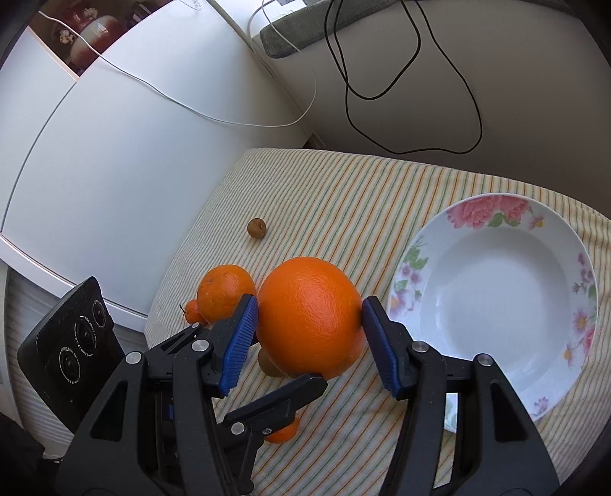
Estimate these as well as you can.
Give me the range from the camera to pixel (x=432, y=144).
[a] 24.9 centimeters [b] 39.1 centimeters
b
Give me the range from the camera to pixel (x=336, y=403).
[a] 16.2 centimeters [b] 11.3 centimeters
a
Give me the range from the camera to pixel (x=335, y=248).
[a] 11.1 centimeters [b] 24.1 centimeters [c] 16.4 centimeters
b
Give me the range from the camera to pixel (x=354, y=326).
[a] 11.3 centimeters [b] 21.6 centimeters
a
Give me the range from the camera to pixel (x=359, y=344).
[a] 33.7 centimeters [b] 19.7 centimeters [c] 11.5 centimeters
c
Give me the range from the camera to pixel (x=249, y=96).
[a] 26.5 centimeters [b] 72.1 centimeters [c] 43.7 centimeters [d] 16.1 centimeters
c
